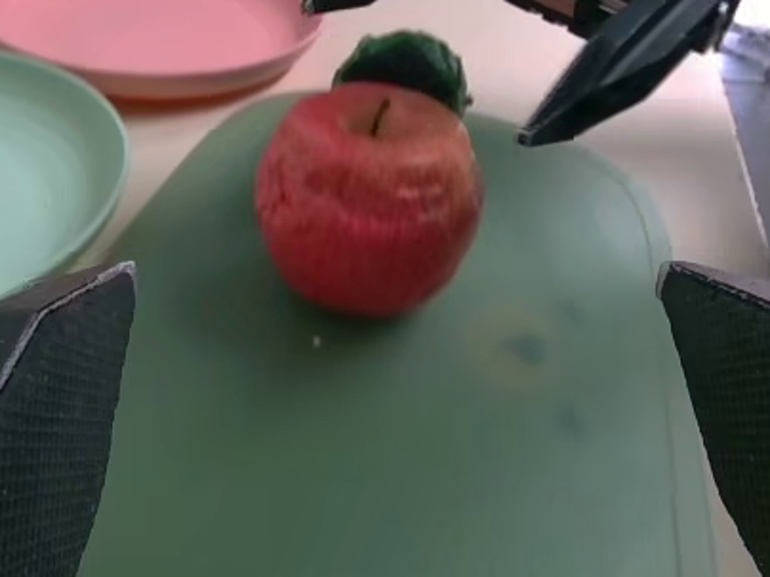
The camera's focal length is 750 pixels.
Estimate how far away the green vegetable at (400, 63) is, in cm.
31.0
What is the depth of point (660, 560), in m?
0.20
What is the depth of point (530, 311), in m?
0.27
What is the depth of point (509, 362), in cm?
25.2
